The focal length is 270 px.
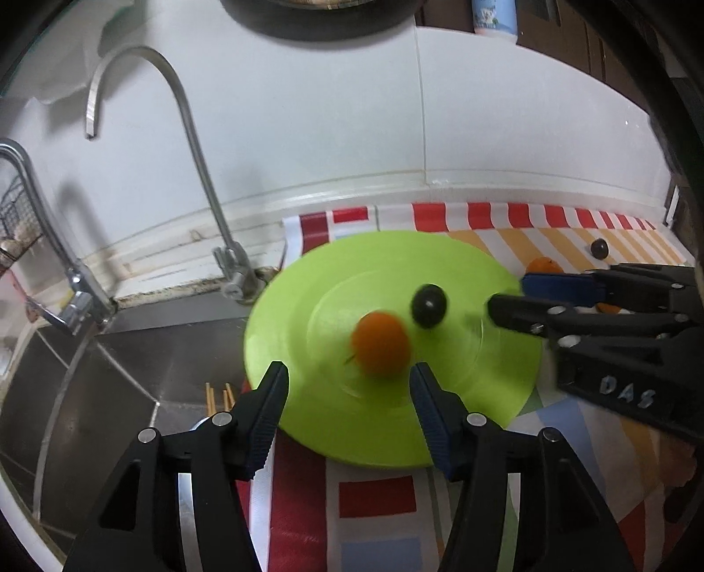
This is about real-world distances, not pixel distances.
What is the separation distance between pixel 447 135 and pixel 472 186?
0.074 metres

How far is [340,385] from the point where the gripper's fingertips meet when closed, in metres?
0.043

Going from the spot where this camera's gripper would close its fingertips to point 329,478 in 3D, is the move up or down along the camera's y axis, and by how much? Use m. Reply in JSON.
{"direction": "down", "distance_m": 0.067}

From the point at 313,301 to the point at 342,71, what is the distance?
24.3 cm

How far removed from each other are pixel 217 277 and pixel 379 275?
0.197 meters

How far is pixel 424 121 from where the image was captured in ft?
0.827

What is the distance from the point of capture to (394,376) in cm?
16.8

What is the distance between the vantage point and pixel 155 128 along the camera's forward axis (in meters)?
0.217

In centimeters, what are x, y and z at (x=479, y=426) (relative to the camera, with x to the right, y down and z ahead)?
(4.0, 3.9, 7.0)

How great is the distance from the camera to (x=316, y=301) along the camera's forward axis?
226mm

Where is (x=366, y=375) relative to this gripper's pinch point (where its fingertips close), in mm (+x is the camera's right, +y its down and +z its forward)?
(12, 15, 42)

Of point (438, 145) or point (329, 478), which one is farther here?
point (438, 145)

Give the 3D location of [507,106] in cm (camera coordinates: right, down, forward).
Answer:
(19.6, -23.8, 22.7)

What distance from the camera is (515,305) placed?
4.60 inches

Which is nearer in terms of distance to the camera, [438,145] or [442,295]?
[442,295]

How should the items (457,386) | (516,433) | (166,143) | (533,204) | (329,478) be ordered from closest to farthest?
(516,433) → (329,478) → (457,386) → (166,143) → (533,204)

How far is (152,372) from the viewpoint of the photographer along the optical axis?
0.221m

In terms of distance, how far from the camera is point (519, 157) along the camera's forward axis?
0.275 meters

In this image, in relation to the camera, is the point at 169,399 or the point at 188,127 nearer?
the point at 188,127

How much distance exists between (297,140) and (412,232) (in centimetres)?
16.4

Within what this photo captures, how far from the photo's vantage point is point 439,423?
3.03 inches

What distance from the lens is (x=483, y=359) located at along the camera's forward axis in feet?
0.538

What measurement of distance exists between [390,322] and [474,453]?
0.105 metres

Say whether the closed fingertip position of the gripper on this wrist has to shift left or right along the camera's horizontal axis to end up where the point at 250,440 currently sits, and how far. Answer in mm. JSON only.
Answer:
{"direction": "left", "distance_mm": 30}

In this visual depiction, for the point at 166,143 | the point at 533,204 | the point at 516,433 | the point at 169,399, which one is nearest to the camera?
the point at 516,433

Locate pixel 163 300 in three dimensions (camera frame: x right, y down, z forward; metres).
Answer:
(-0.251, 0.002, 0.303)

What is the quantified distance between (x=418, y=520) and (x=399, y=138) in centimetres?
34.2
